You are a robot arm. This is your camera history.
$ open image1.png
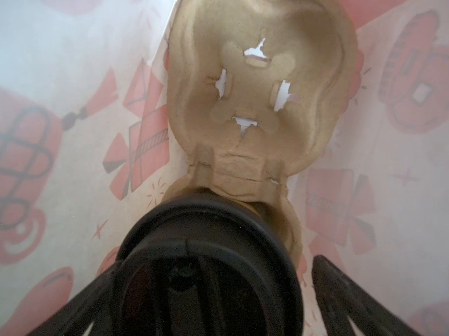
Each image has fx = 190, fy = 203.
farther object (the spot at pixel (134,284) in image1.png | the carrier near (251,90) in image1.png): the carrier near (251,90) in image1.png
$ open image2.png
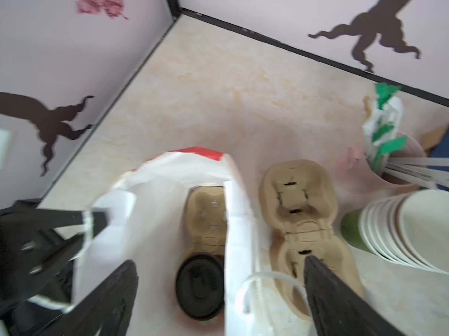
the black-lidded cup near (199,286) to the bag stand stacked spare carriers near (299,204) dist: 21 centimetres
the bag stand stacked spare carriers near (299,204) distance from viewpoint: 35 centimetres
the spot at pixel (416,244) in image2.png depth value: 23 centimetres
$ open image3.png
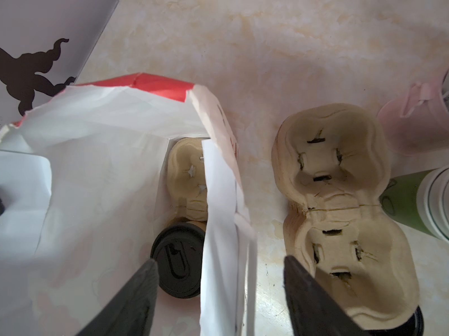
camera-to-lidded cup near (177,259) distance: 24 centimetres
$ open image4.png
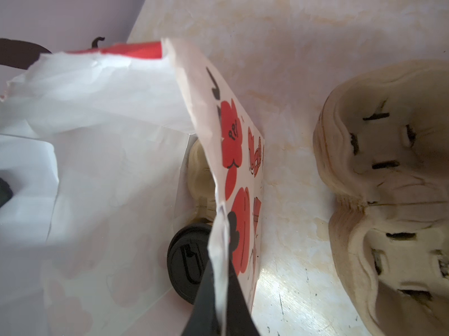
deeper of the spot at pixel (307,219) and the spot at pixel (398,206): the spot at pixel (307,219)
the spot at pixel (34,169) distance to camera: 12 centimetres
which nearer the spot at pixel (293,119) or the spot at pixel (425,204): the spot at pixel (425,204)
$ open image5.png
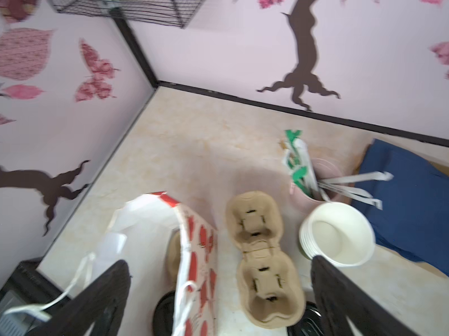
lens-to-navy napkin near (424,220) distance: 40 centimetres
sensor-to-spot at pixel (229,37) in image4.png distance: 35 centimetres
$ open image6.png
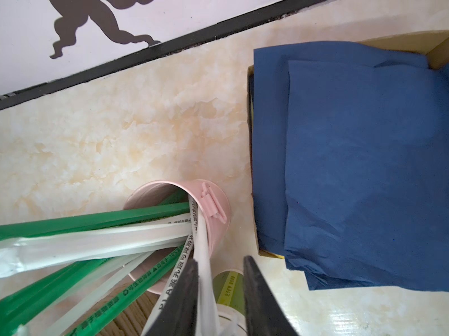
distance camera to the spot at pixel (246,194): 27 centimetres
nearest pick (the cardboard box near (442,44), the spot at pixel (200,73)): the cardboard box near (442,44)
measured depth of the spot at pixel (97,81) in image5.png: 60 centimetres
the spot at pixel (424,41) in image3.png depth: 32 centimetres
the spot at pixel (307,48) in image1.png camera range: 12 centimetres
